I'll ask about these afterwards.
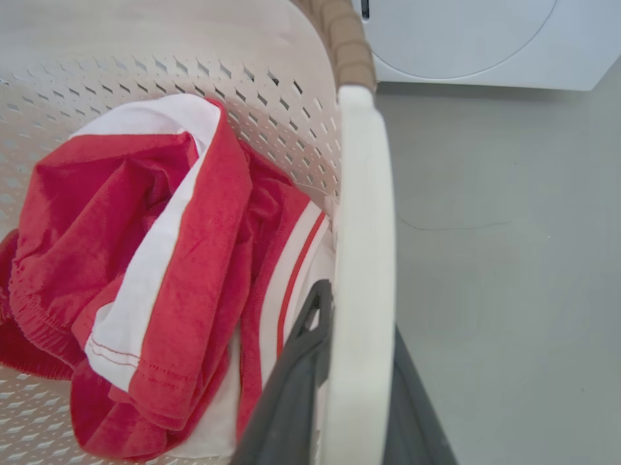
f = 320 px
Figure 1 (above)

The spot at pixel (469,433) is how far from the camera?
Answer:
7.3 in, roughly.
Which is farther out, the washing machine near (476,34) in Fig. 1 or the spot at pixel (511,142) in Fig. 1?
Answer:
the spot at pixel (511,142) in Fig. 1
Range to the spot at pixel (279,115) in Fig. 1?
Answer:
It's 5.6 in away.
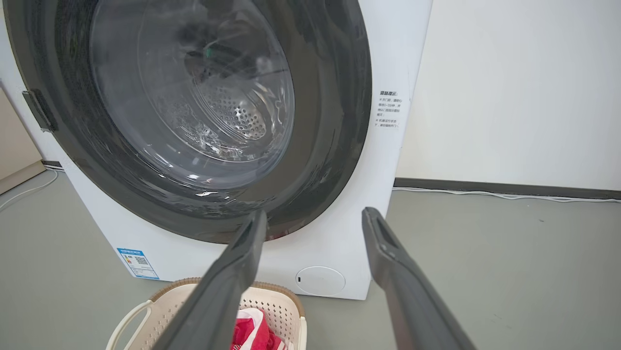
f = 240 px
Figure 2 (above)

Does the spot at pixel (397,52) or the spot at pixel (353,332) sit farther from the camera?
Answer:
That's the spot at pixel (353,332).
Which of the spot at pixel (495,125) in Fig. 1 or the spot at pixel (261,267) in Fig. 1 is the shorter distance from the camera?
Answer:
The spot at pixel (261,267) in Fig. 1 is nearer the lens.
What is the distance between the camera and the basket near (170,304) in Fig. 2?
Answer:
17.5 in.
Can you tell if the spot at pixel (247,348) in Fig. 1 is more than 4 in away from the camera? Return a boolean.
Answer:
True
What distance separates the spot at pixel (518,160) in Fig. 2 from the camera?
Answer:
It's 30.0 in away.
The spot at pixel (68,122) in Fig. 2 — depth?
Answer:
The depth is 13.9 in.
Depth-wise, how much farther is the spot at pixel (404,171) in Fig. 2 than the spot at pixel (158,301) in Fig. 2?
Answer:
That's about 16.1 in.
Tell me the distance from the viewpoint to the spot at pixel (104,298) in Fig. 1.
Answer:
The camera is 6.4 in from the spot at pixel (104,298) in Fig. 1.
